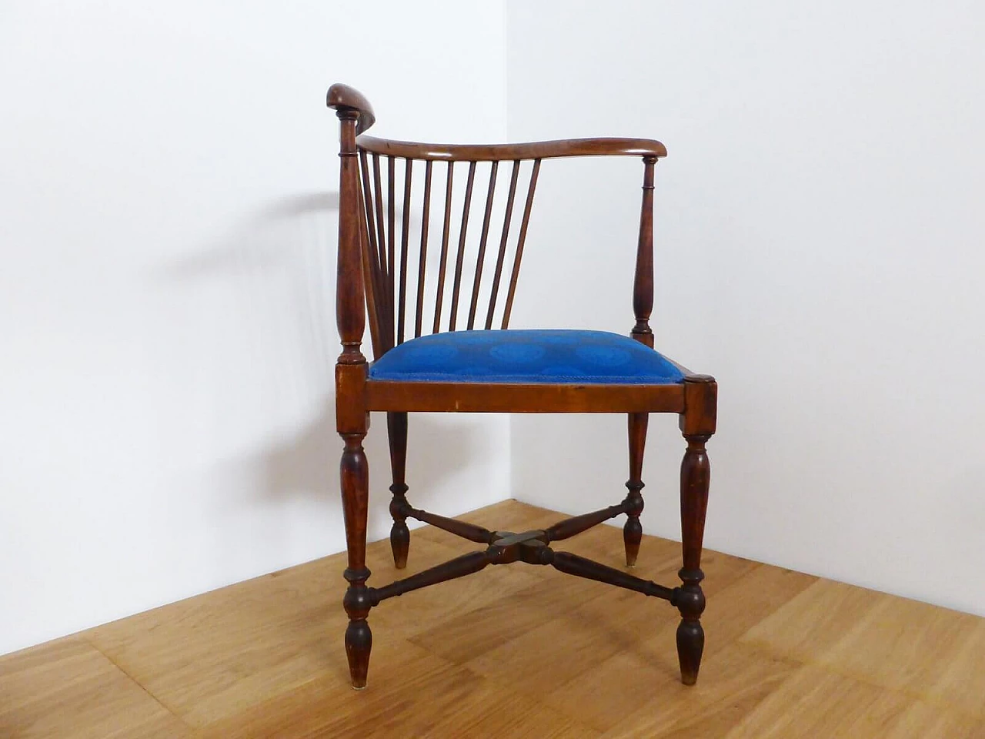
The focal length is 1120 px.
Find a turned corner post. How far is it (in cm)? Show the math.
Location: (354, 401)
Opposite edges: (344, 105), (358, 687)
Span in pixels = sqrt((358 - 344)^2 + (687 - 105)^2) = 582 px
True span: about 72.2 cm
Depth = focal length * true span / span in pixels = 1120 * 72.2 / 582 = 138.9 cm
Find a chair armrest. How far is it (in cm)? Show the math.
Location: (512, 150)
Opposite edges: (362, 147), (666, 150)
Span in pixels = sqrt((666 - 362)^2 + (150 - 147)^2) = 304 px
True span: about 44.4 cm
Depth = focal length * true span / span in pixels = 1120 * 44.4 / 304 = 163.6 cm
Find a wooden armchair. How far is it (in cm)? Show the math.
Location: (491, 366)
Opposite edges: (343, 85), (682, 681)
Span in pixels = sqrt((682 - 343)^2 + (681 - 85)^2) = 686 px
True span: about 86.5 cm
Depth = focal length * true span / span in pixels = 1120 * 86.5 / 686 = 141.2 cm
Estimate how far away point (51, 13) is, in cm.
151.5
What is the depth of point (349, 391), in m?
1.38
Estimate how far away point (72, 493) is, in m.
1.58
